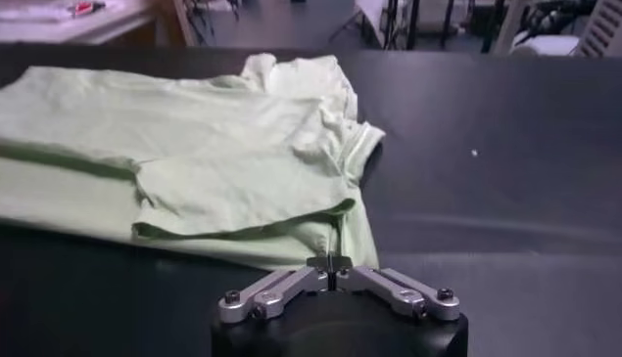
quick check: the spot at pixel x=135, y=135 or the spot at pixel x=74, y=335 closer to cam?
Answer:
spot at pixel x=74, y=335
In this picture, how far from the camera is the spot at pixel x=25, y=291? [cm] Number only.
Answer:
23.4
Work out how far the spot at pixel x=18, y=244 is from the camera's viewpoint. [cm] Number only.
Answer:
26.9
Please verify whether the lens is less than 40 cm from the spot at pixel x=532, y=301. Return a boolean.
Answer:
true
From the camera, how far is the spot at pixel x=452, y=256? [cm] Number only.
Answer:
24.1
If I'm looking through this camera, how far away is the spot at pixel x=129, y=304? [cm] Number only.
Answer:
22.2
